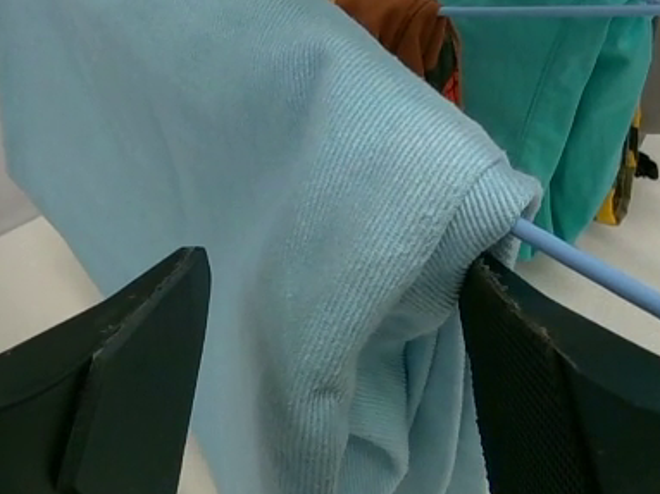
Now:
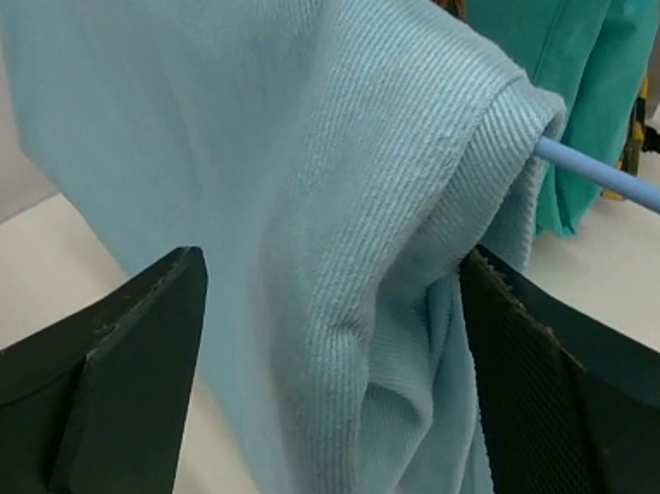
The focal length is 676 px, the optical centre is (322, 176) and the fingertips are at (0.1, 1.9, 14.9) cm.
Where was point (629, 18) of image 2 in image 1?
[623, 52]
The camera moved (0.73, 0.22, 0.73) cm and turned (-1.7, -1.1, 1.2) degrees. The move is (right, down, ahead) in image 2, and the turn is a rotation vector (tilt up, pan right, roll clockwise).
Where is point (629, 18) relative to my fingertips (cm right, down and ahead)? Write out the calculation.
Match in image 1: (623, 52)
Lens distortion: small
With the camera's turn undone = (623, 52) rotated by (1.7, 1.1, -1.2) degrees = (638, 23)
Parallax in x = 638 - 629 = 9 px, too small to triangulate
Depth ~ 33.5 cm
Right of the camera ~ 15.4 cm
Down from the camera ~ -8.0 cm
Offset = (right, down, depth) - fingertips = (15.4, -8.0, 33.5) - (0.1, 1.9, 14.9) = (15.3, -9.9, 18.6) cm
Would the fingertips close on that exact spot? no
